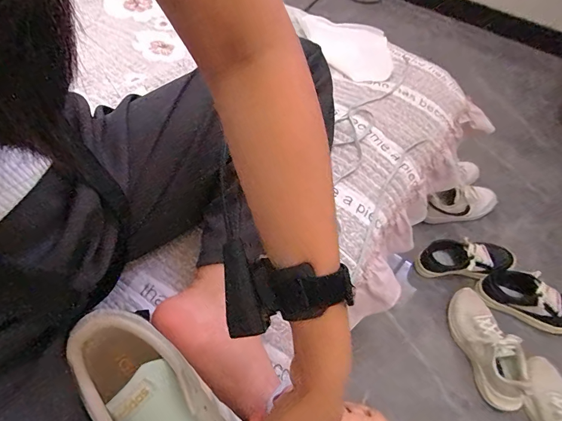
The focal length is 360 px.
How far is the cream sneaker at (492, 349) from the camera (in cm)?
78.2
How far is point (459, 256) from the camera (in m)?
0.873
